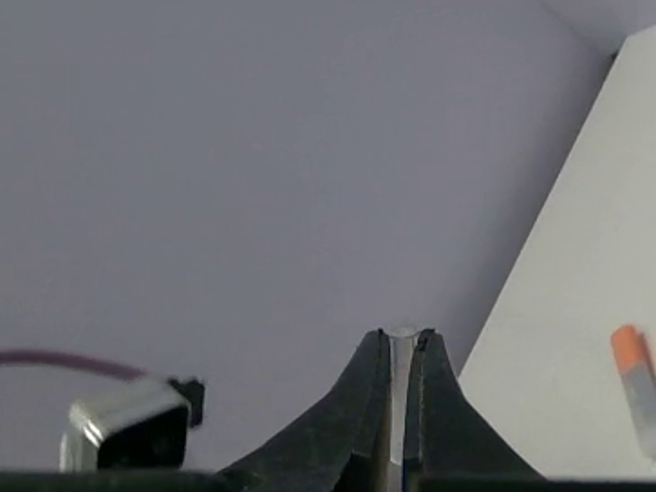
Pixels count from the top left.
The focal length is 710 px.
Estimate the camera's range to the thin white pen at [402, 364].

That's 0.122 meters.

Depth estimate for point [226, 18], please.

That's 0.775 meters.

Next, the distance between point [362, 225] and the thin white pen at [402, 364].

Around 0.691 meters, point to point.

closer to camera: point [635, 478] or point [582, 0]?

Pretty sure it's point [635, 478].

Depth check: is point [450, 453] in front of point [140, 51] from the camera's point of view? Return a boolean.

true

